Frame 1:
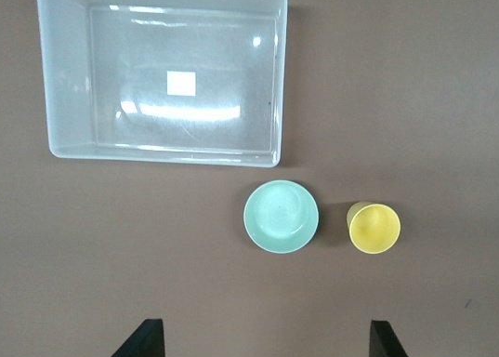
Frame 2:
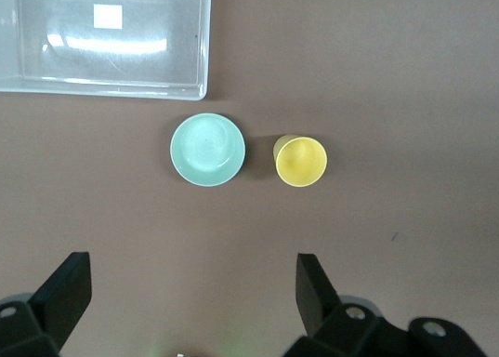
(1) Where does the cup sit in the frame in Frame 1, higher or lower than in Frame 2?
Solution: lower
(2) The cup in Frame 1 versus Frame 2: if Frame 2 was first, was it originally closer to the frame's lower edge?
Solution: no
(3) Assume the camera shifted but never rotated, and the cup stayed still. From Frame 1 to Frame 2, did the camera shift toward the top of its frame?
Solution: no
